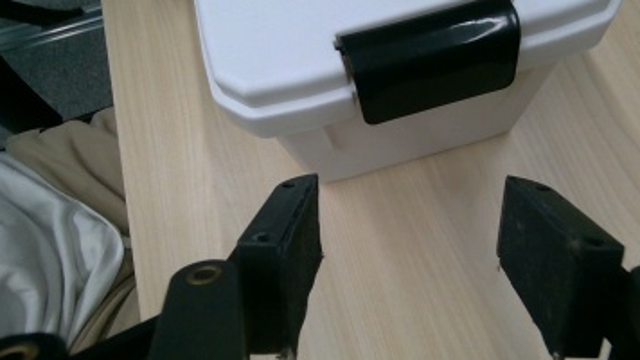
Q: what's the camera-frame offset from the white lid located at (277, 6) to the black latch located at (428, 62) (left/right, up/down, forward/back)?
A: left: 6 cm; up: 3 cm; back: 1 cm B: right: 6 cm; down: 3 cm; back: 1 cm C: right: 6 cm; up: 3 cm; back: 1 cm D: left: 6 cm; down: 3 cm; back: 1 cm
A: B
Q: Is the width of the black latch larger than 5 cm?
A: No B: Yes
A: A
